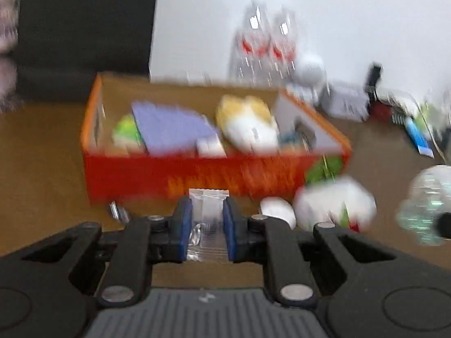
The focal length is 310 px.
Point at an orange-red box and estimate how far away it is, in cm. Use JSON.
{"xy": [194, 177], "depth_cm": 31.7}
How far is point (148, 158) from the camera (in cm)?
29.1
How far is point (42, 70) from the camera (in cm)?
48.1
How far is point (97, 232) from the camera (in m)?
0.09
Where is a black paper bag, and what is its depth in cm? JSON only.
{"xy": [91, 9], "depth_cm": 45.7}
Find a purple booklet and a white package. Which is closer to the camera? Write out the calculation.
Purple booklet: pixel (173, 126), depth ≈ 42.5 cm
White package: pixel (333, 206), depth ≈ 30.6 cm
Comparison: 30.6 < 42.5
Closer: white package
